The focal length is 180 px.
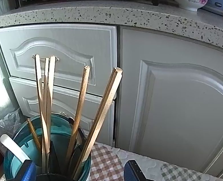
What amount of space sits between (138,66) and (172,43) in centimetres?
11.2

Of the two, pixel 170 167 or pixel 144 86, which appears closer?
pixel 170 167

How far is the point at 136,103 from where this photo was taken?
52.1 centimetres

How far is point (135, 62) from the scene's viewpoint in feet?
1.467

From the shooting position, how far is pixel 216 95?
398mm

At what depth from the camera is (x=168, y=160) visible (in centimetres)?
59.7

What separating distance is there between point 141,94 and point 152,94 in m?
0.035

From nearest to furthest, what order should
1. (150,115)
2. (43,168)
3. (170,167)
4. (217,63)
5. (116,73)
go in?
(116,73)
(43,168)
(170,167)
(217,63)
(150,115)

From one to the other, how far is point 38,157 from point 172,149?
467 mm

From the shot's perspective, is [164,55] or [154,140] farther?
[154,140]

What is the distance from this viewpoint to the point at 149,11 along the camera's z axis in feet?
1.126

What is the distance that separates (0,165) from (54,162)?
2.773 ft

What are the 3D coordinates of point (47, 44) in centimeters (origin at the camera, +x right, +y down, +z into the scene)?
(-18.5, -14.3, 49.1)

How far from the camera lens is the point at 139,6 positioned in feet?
1.282

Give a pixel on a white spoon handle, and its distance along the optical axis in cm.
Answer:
(14, 149), 20.5 cm

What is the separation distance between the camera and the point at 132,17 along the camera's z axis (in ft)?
1.193

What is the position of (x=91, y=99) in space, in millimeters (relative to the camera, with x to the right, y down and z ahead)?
(-60, 27, 537)

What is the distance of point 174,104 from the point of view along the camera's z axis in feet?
1.532
